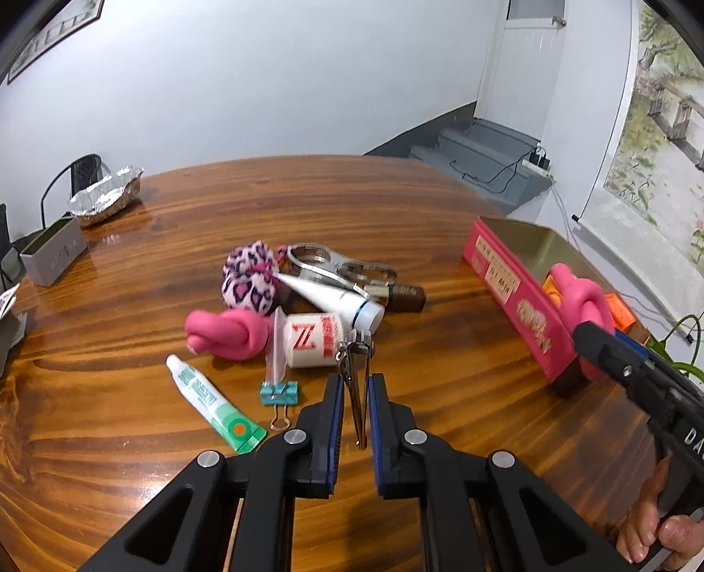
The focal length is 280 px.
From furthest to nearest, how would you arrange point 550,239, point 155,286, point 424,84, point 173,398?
point 424,84 → point 550,239 → point 155,286 → point 173,398

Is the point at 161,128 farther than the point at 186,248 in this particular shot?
Yes

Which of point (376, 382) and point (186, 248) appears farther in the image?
point (186, 248)

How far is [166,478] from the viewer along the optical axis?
0.391ft

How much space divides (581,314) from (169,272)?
14.55 inches

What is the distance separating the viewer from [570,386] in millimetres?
188

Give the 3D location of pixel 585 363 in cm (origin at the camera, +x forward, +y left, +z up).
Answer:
(11.5, -13.2, -4.0)

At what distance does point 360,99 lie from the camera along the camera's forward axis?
155.2 centimetres

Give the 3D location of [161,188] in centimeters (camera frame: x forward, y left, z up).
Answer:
(47.9, 40.4, 21.8)

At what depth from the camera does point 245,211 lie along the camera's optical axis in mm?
398

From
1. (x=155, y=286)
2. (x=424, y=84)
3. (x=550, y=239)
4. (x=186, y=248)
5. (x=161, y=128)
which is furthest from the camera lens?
(x=424, y=84)

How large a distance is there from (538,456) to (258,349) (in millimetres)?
230

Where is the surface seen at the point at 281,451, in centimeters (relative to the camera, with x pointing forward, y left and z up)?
(6.9, 2.0, -4.7)

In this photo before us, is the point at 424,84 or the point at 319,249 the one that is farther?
the point at 424,84

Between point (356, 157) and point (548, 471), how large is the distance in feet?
2.479

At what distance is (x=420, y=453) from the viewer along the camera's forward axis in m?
0.067

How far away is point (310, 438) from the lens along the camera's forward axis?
75 millimetres

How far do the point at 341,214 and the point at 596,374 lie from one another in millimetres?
373

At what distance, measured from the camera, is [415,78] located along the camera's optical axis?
1499 mm

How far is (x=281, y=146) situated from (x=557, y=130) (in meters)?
1.643

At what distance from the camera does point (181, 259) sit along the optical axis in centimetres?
29.3

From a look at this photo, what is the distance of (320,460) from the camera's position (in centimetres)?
6.9

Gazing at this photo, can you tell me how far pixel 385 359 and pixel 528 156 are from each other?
1.592 meters
